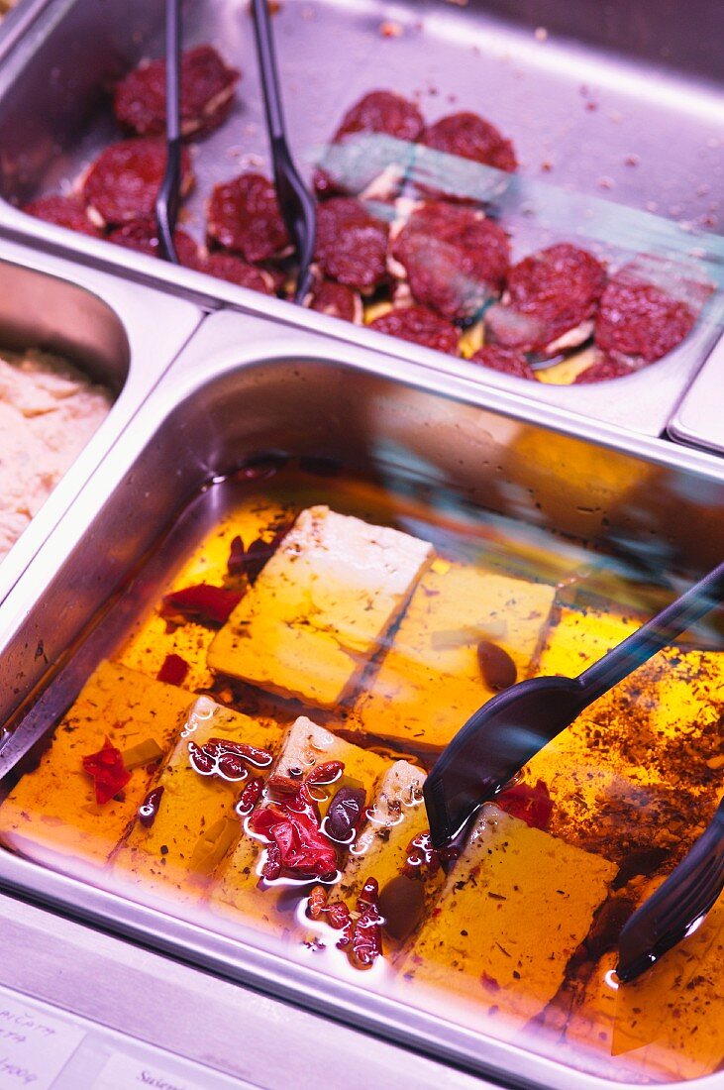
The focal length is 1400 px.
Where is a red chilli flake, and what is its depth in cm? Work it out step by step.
Location: (294, 838)
Edges: (276, 803), (315, 876)
Apparent size = sqrt((315 - 276)**2 + (876 - 803)**2) = 83 px
Actual size ~ 2.8 cm
Distance = focal length * actual size / apparent size = 1400 * 2.8 / 83 = 47.2 cm
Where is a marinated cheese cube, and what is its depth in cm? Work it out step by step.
Location: (319, 607)
Edges: (245, 679), (397, 531)
Apparent size = sqrt((397 - 245)**2 + (679 - 531)**2) = 212 px
Actual size ~ 8.0 cm
Distance = focal length * actual size / apparent size = 1400 * 8.0 / 212 = 52.8 cm
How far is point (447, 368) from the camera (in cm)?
53.1
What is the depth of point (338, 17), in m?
0.708
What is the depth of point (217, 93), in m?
0.660
